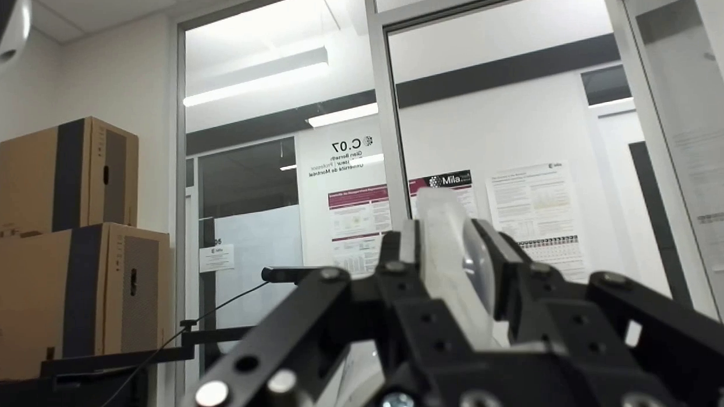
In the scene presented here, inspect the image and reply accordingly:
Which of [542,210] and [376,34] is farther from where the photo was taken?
[542,210]

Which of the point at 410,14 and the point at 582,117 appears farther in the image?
the point at 582,117

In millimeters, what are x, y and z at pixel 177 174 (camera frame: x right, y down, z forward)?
(-930, -149, 2159)

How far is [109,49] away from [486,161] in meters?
2.404

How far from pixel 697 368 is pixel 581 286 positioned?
33mm

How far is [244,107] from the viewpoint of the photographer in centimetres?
319.7

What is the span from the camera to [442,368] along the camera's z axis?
3.20 inches

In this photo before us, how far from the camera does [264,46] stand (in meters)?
2.785

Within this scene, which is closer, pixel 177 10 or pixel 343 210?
pixel 177 10

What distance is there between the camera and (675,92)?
1.314m

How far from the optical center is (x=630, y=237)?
256.9cm

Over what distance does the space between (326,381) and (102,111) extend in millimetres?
2752

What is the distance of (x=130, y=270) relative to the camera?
5.512 ft

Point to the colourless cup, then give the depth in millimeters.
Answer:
[448, 261], 154 millimeters

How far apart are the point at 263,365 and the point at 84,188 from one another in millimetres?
2121

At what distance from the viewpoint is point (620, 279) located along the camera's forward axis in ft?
0.399

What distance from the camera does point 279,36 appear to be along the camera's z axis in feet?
9.066

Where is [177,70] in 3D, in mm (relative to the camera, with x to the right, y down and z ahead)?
(-1023, -740, 2374)
